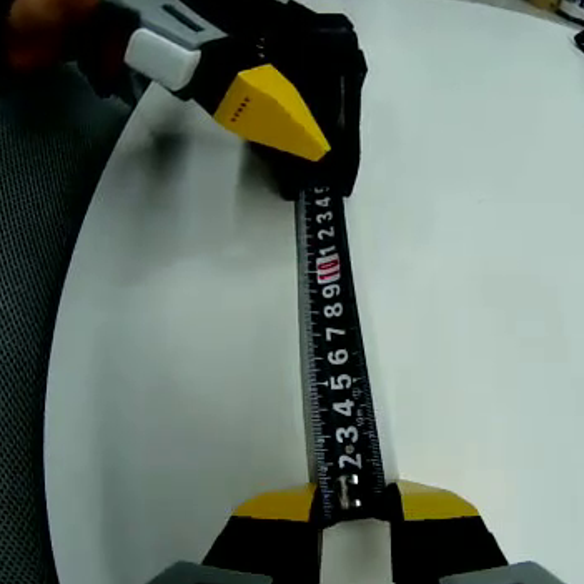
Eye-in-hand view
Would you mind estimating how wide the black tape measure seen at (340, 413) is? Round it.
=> 0.02 m
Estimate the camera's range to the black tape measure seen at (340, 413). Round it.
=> 0.13 m
